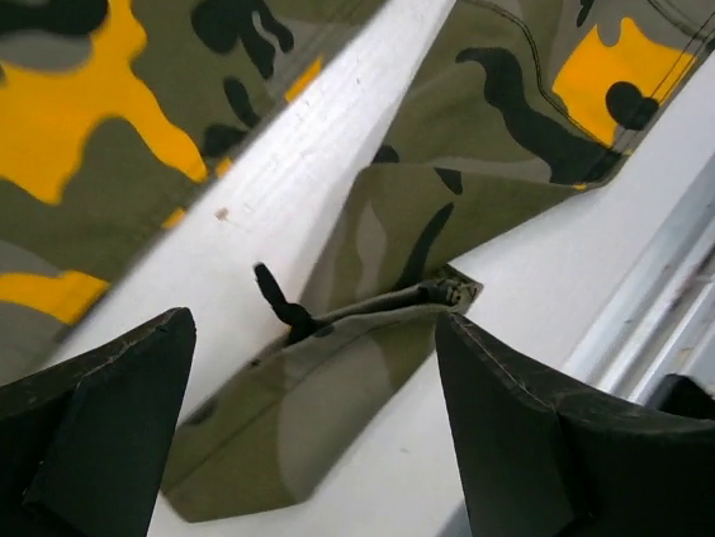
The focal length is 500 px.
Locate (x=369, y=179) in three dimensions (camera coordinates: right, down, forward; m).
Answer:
(0.006, -0.044, 0.247)

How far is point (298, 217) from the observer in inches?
10.75

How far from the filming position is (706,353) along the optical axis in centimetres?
31.9

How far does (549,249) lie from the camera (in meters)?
0.302

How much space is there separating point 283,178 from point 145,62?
95 millimetres

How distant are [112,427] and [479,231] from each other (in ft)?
0.674

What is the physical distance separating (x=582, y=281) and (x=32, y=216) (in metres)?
0.310

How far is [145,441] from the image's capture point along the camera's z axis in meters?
0.112

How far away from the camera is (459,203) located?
0.249 meters

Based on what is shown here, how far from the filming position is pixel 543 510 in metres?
0.076

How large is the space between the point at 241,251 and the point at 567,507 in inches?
8.74

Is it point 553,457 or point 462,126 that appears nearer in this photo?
point 553,457

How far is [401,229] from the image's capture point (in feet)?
0.804

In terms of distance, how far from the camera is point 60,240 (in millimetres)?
247

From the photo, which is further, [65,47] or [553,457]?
[65,47]

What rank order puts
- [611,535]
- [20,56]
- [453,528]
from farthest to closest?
[453,528], [20,56], [611,535]

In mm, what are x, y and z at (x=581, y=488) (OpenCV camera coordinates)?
(28, 28, 64)

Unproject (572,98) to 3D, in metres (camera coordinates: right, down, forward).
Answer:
(0.129, -0.102, 0.303)

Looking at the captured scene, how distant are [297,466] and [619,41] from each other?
1.022 feet

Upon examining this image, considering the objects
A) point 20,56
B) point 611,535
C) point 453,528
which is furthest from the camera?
point 453,528

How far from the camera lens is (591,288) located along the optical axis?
30.6cm

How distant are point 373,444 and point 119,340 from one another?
19.6 cm

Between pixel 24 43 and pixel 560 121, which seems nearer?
pixel 24 43
